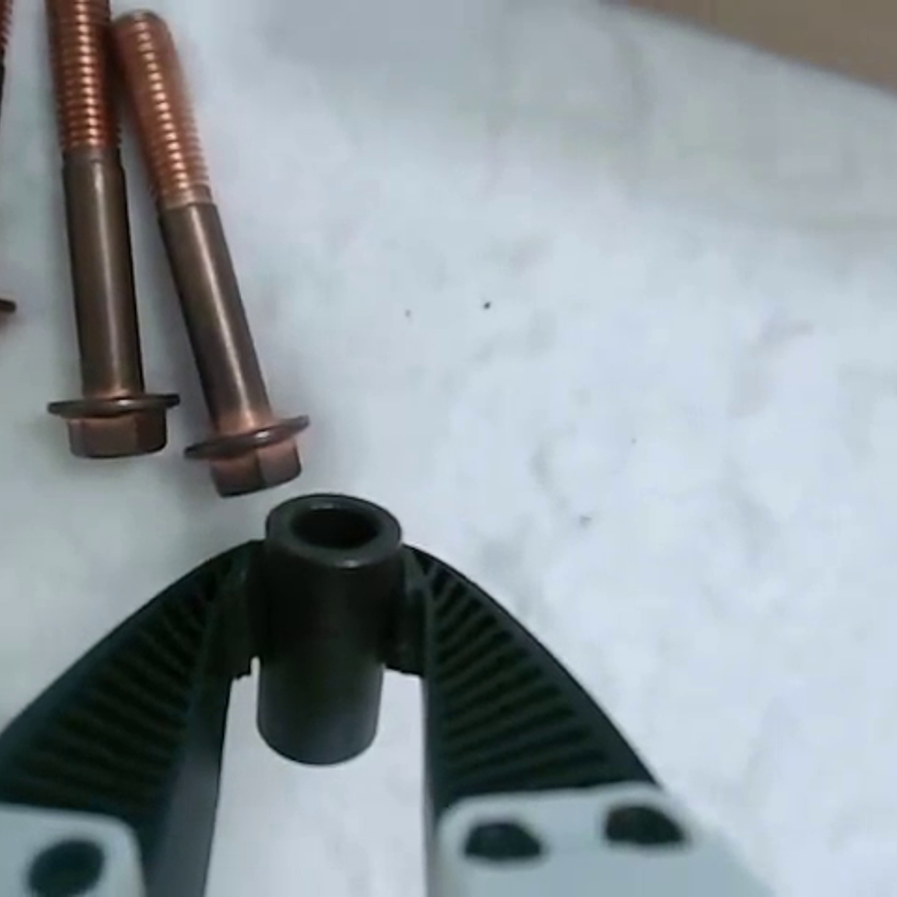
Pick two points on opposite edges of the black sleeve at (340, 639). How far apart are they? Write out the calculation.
True span ~ 4.0 cm
Edges: (337, 764), (344, 497)
Span in pixels = sqrt((344 - 337)**2 + (764 - 497)**2) = 267 px
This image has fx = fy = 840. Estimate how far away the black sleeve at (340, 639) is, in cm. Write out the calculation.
Depth = focal length * true span / span in pixels = 840 * 4.0 / 267 = 12.6 cm
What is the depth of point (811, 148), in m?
0.141
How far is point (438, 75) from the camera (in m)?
0.139
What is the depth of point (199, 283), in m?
0.134
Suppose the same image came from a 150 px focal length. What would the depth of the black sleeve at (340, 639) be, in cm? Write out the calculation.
Depth = focal length * true span / span in pixels = 150 * 4.0 / 267 = 2.2 cm
